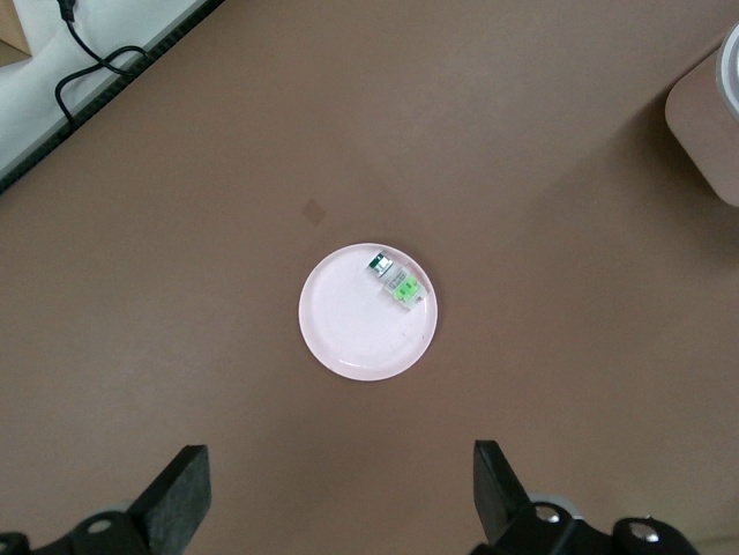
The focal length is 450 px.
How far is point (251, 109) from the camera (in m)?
0.59
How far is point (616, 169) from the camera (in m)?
0.59
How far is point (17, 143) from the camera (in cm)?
58.8
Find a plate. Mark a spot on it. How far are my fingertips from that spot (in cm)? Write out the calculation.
Where the fingertips would meet: pixel (344, 452), depth: about 16.4 cm
Plate: pixel (358, 330), depth: about 61.2 cm
Forward = object depth - fingertip depth = 61.2 - 16.4 = 44.8 cm
Right of the fingertips: about -0.9 cm
Down from the fingertips: about 0.2 cm
Distance = sqrt(forward^2 + right^2 + down^2) = sqrt(44.8^2 + (-0.9)^2 + 0.2^2) = 44.8 cm
